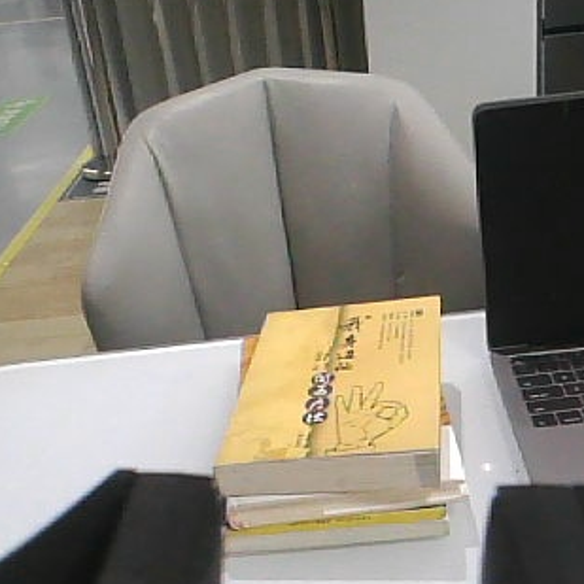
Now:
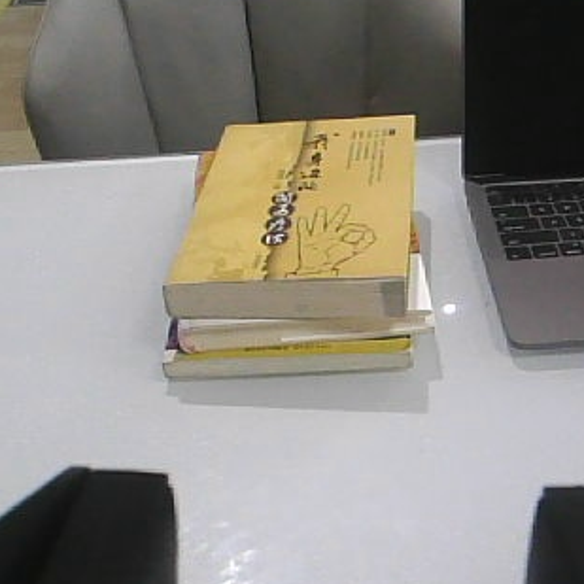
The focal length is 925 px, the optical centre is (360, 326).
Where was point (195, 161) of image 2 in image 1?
[239, 346]
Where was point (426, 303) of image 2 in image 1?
[459, 472]
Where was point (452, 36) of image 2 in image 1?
[471, 221]
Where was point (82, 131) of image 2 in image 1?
[133, 321]
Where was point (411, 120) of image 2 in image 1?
[436, 300]
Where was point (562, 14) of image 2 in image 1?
[568, 201]
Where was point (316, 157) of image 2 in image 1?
[350, 339]
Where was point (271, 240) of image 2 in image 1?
[311, 419]
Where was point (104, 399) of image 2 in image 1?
hidden
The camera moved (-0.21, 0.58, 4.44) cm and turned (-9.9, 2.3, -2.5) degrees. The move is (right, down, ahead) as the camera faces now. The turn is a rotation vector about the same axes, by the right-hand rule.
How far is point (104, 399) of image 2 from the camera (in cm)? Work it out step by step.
Match in image 1: hidden, so can't triangulate
Depth ≈ 55.8 cm
